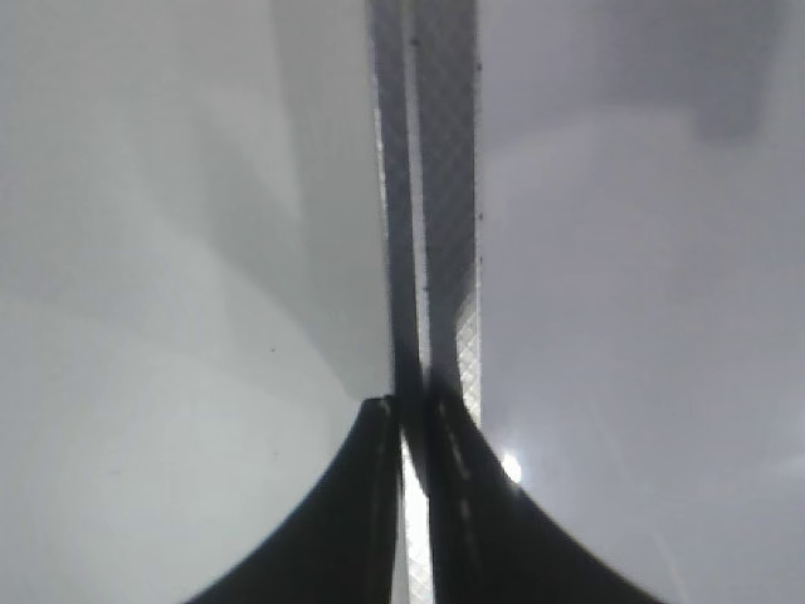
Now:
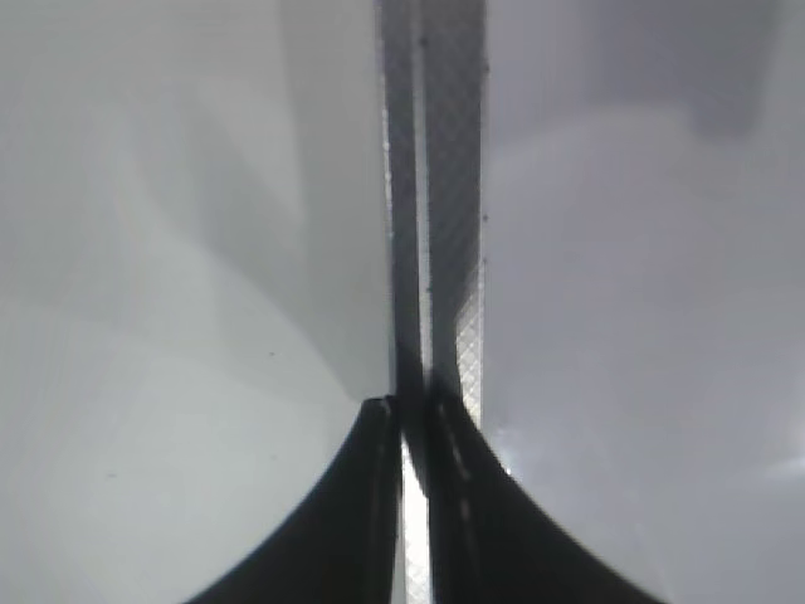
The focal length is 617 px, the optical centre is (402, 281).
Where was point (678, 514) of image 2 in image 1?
[685, 510]
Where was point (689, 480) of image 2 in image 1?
[696, 476]
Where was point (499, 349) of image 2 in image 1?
[502, 346]
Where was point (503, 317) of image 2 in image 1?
[505, 314]
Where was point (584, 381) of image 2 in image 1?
[587, 378]
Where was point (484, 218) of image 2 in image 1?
[480, 217]
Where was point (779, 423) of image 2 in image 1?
[786, 418]
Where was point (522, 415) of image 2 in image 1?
[526, 412]
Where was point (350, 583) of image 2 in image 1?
on the gripper
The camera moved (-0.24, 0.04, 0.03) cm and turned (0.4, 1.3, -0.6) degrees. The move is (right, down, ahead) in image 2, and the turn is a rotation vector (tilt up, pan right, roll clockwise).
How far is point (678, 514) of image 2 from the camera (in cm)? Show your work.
In image 1: (685, 510)
Lens distortion: small
Corrected for the turn = (685, 510) rotated by (-0.4, -1.3, 0.6) degrees = (667, 515)
Shift in x = 667 - 678 = -11 px
Pixels from centre = 667 - 402 = 265 px
Depth = (focal length · move right - pixels from centre · move ahead) / shift = (617 · (-0.24) - 265 · 0.03) / (-11) = (-148.08 - 7.95) / (-11) = -156.03 / (-11) = 14.2 cm
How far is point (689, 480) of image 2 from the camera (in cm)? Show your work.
In image 1: (696, 476)
Lens distortion: small
Corrected for the turn = (696, 476) rotated by (-0.4, -1.3, 0.6) degrees = (678, 482)
Shift in x = 678 - 689 = -11 px
Pixels from centre = 678 - 402 = 276 px
Depth = (focal length · move right - pixels from centre · move ahead) / shift = (617 · (-0.24) - 276 · 0.03) / (-11) = (-148.08 - 8.28) / (-11) = -156.36 / (-11) = 14.2 cm
